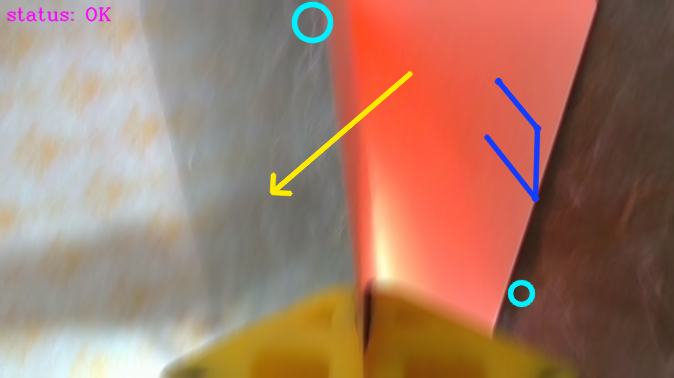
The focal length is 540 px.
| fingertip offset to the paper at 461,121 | Right by 0.019 m, up by 0.020 m, forward by 0.036 m. |
